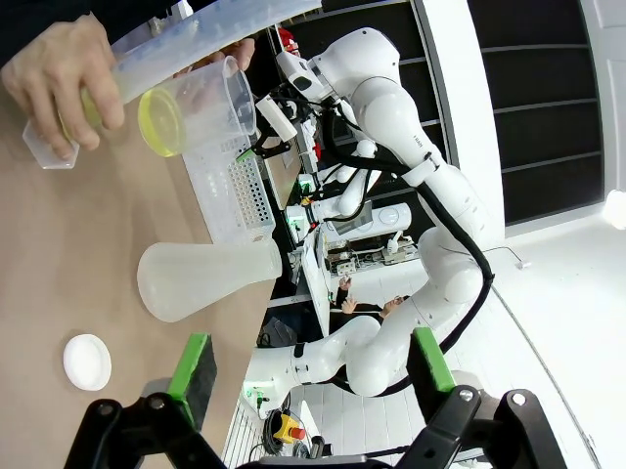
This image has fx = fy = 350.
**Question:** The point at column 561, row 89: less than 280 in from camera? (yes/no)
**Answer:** Yes

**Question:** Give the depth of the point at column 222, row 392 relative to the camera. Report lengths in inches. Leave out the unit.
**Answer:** 20.5

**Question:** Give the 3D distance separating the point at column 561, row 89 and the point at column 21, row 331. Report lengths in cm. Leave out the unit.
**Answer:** 551.3

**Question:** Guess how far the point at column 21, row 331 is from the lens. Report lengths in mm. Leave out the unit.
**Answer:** 206

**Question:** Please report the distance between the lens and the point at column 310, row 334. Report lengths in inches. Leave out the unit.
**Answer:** 95.9

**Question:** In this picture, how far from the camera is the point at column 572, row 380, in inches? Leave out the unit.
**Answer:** 92.7

